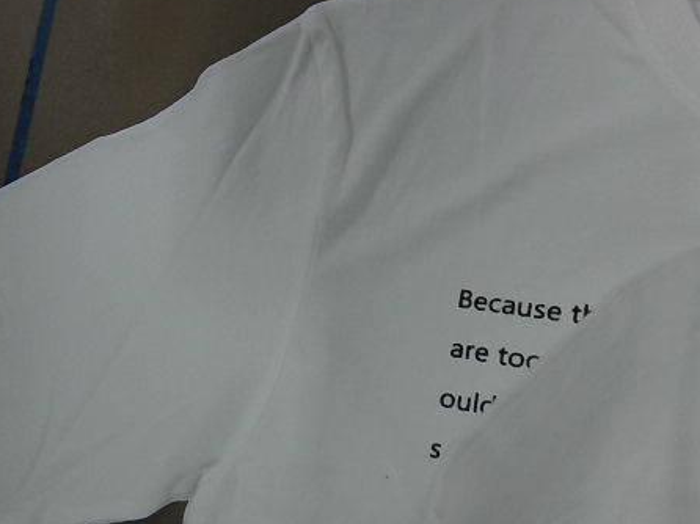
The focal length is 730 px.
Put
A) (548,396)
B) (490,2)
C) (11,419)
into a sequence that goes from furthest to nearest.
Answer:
(11,419) > (490,2) > (548,396)

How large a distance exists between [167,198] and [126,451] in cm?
13.3

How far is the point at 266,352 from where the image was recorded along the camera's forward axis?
35.5 cm

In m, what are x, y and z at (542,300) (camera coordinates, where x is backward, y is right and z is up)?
(-0.322, 0.085, -0.017)

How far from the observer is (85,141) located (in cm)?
41.3

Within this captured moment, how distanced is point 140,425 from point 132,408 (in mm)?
10

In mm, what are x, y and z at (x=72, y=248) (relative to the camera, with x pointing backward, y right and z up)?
(-401, -154, 7)

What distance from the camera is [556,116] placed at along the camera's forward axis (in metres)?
0.34

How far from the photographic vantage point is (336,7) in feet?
1.25

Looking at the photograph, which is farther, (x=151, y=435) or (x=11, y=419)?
(x=11, y=419)

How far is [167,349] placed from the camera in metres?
0.37

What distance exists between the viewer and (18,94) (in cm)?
43.5

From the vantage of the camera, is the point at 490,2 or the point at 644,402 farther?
the point at 490,2

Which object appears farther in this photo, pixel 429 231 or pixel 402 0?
pixel 402 0

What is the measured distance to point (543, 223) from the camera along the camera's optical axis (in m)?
0.33

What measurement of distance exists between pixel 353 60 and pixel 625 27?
0.13 meters

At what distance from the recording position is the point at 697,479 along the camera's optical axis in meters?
0.28

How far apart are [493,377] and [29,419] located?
24.8 cm

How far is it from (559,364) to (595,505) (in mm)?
53

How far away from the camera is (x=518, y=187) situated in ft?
1.10

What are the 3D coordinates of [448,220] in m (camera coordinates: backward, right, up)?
(-0.342, 0.046, 0.019)

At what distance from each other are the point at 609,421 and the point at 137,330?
0.23 m

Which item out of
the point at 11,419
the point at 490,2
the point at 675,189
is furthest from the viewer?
the point at 11,419
